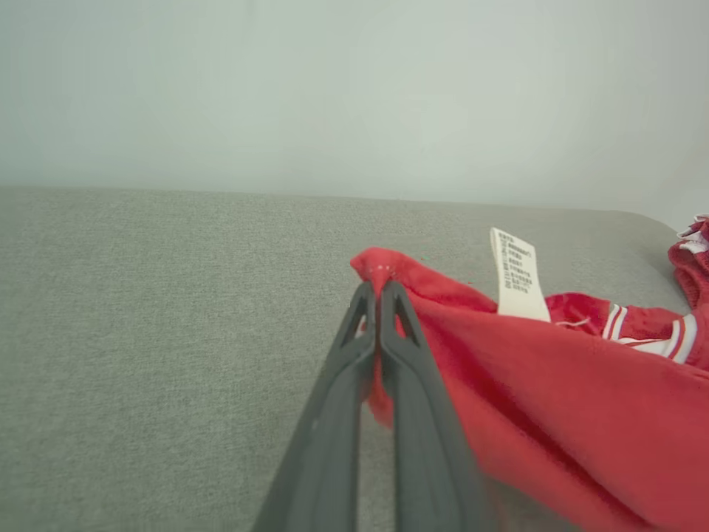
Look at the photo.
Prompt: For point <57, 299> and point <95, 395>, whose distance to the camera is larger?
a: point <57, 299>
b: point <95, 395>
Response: a

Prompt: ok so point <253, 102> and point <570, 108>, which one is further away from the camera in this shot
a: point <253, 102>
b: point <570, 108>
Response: b

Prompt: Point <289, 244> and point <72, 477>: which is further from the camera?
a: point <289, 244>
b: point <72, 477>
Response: a

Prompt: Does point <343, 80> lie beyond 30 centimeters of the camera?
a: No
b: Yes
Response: b

